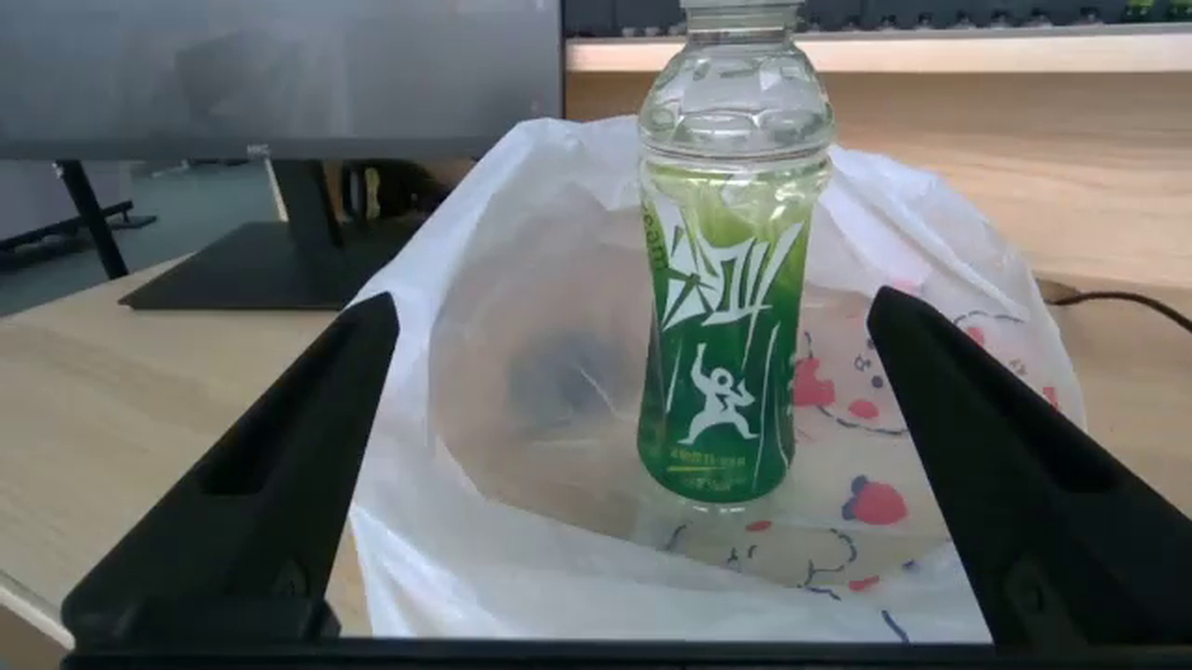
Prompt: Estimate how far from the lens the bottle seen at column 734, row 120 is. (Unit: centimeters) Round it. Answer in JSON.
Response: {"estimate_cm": 16}

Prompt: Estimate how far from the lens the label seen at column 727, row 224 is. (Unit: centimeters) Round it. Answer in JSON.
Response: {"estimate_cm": 18}

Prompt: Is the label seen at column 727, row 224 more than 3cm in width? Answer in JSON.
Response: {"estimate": true}

